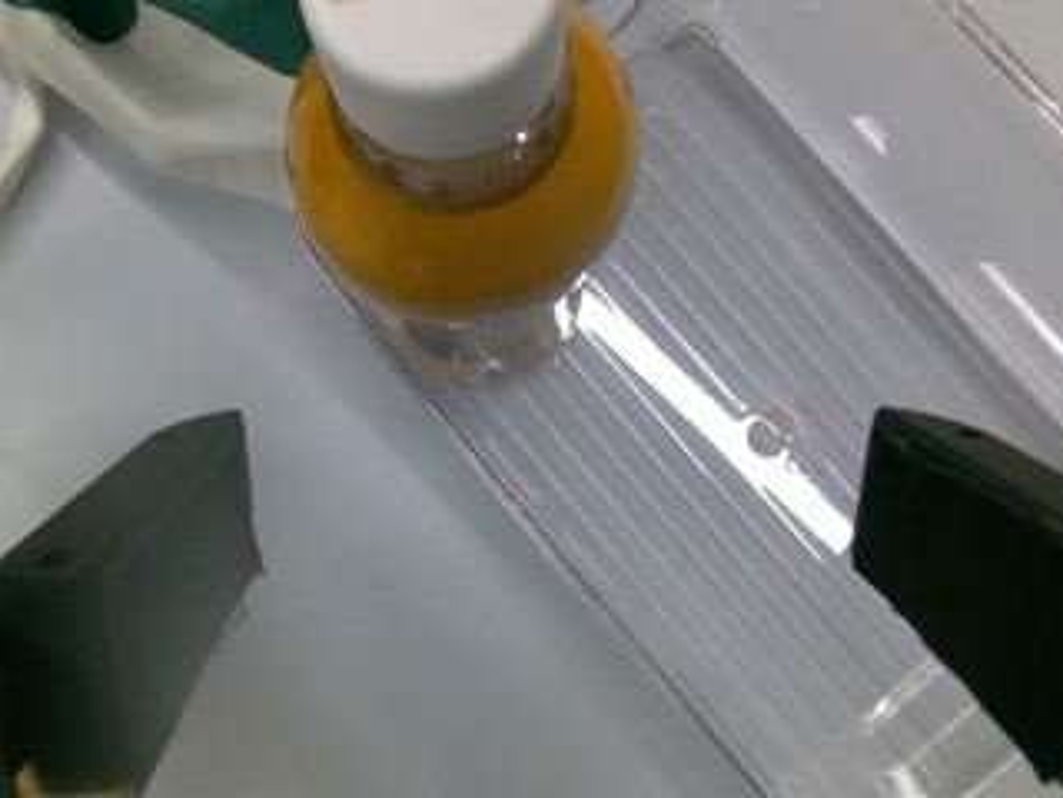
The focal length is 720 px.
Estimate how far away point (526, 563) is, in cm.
23.9
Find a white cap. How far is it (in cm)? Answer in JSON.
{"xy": [443, 68], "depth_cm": 7.4}
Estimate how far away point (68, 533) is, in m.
0.067
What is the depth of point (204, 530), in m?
0.080
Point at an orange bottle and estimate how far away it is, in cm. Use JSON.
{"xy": [460, 118], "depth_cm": 7.9}
